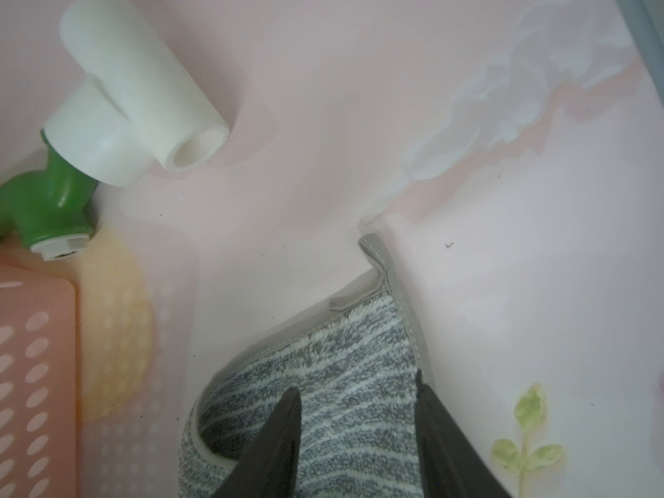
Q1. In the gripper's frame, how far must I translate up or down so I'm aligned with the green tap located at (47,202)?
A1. Up by 4.2 centimeters.

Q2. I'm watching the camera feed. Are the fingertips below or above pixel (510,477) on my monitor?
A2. Above.

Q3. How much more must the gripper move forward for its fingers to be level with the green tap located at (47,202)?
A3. 7.3 centimeters.

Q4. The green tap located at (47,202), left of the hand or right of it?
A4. Left.

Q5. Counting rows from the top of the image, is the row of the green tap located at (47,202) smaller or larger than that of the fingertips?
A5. Smaller.

